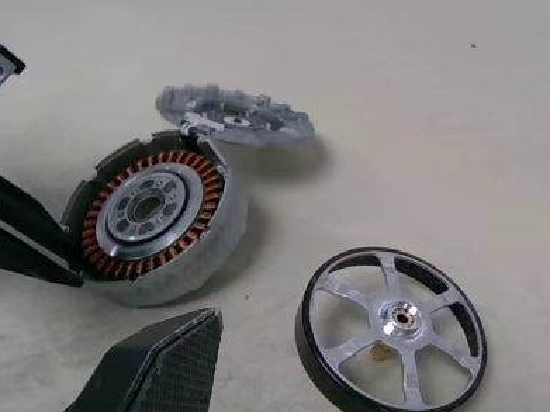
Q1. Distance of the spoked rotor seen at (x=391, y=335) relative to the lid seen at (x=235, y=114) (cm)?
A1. 14.9

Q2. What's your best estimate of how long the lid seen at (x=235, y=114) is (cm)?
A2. 8.9

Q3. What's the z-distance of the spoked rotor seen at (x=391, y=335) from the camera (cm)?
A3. 24.8

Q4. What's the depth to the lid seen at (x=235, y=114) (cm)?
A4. 30.1

